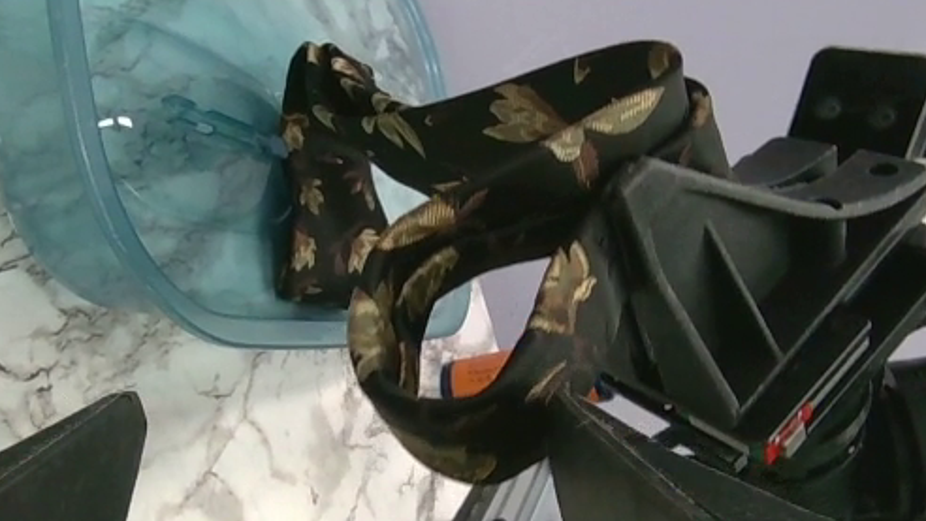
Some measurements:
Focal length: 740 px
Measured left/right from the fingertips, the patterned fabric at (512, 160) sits 3.7 centimeters right.
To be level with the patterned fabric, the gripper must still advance 4.7 centimeters.
